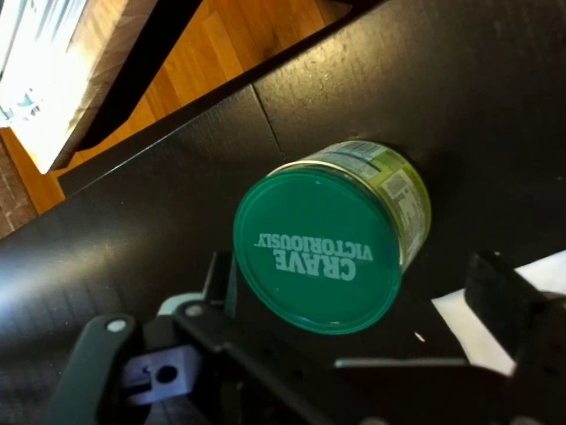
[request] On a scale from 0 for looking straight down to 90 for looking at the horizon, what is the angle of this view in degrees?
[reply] 37°.
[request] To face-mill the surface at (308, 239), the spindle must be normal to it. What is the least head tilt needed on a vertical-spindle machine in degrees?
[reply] 2°.
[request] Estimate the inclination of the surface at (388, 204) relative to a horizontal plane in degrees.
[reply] 89°.
